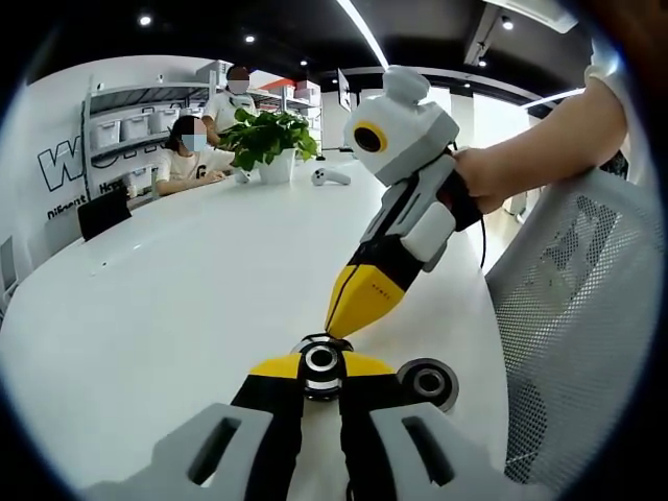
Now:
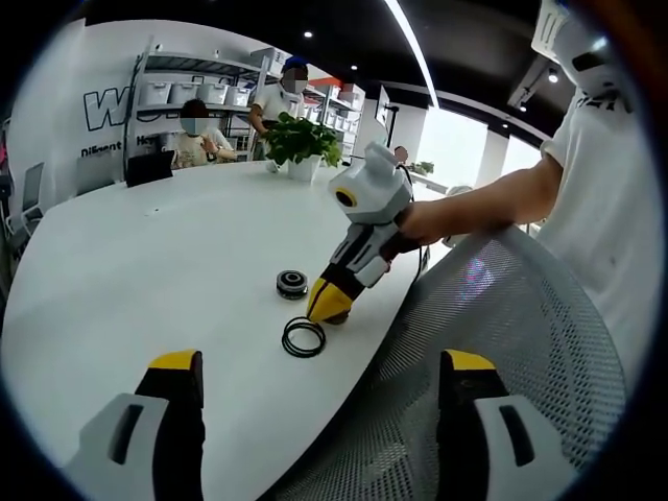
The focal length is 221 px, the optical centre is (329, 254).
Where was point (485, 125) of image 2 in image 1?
[447, 90]
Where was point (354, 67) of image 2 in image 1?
[303, 62]
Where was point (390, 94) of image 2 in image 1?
[348, 79]
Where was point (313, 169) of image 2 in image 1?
[289, 167]
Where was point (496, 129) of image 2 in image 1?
[458, 92]
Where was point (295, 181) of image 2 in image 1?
[271, 185]
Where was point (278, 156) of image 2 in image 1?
[244, 161]
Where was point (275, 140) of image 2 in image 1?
[236, 144]
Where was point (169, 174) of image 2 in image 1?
[127, 215]
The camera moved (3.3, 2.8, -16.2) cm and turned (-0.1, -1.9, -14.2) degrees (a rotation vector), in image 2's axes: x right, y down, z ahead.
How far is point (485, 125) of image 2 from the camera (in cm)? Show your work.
Same point in image 1: (447, 90)
Lens distortion: too large to triangulate
Estimated depth ≈ 372.0 cm
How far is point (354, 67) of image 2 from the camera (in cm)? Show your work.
Same point in image 1: (303, 62)
Lens distortion: too large to triangulate
Estimated depth ≈ 326.9 cm
